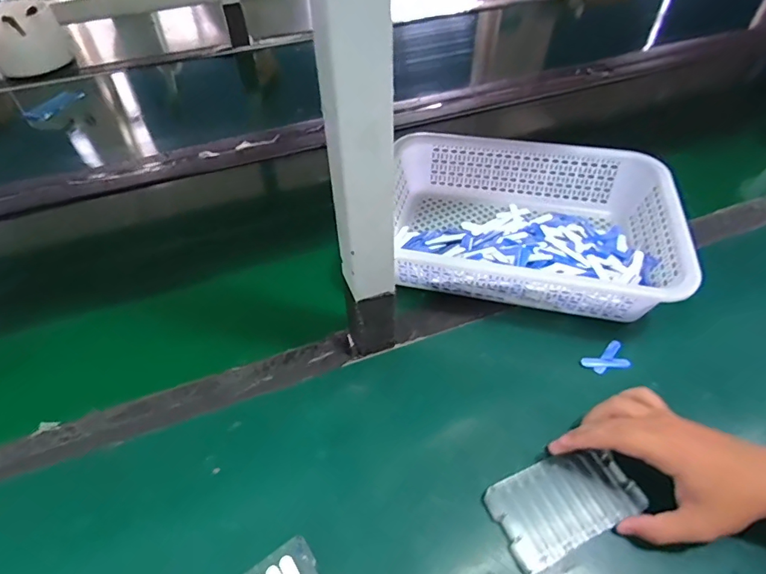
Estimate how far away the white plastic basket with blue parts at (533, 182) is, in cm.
58.3
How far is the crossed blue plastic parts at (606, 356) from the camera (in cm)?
49.7
